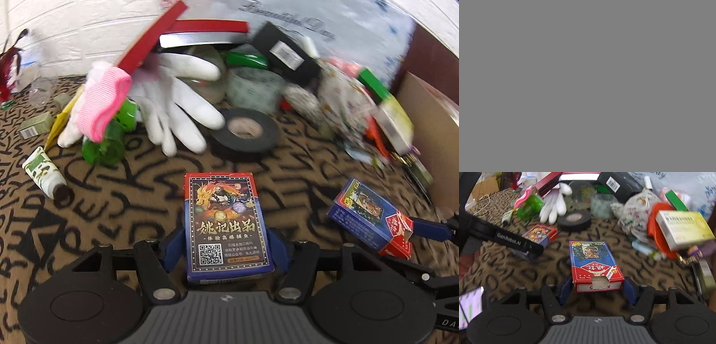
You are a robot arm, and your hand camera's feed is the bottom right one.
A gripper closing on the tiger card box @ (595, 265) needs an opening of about 4.9 centimeters.
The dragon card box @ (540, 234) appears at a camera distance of 23.3 centimeters.
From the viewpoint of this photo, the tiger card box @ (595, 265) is 14.1 centimeters away.
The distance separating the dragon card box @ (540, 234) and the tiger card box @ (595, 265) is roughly 14.9 centimeters.
